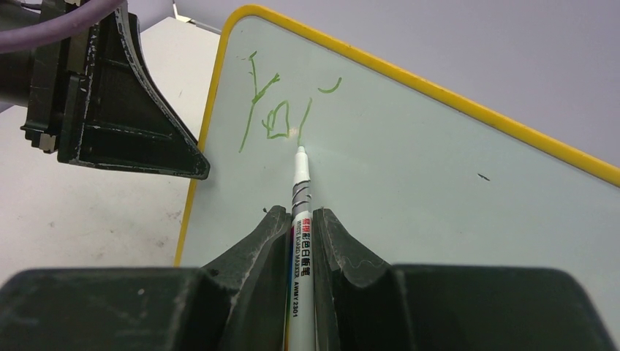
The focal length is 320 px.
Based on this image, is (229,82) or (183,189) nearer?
(229,82)

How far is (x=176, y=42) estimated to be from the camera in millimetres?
630

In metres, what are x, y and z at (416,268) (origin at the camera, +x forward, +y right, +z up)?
(0.033, 0.011, -0.010)

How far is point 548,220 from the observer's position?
0.14 meters

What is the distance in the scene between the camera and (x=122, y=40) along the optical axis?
0.17m

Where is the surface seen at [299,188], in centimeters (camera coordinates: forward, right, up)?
(15.5, -0.4, -0.6)

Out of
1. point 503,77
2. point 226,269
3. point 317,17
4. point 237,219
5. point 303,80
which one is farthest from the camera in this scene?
point 317,17

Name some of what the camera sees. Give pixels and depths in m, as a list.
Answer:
- white marker (300, 183): 0.158 m

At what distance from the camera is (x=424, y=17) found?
0.47 metres

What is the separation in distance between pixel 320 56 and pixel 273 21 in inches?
1.51

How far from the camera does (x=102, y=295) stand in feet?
0.10

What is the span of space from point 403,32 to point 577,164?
0.43 m

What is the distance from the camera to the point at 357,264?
0.260 ft

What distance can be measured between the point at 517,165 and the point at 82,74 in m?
0.23

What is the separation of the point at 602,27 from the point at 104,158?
1.775ft

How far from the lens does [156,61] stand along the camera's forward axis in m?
0.58

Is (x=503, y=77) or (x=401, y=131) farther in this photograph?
(x=503, y=77)

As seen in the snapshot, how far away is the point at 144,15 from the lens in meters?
0.65
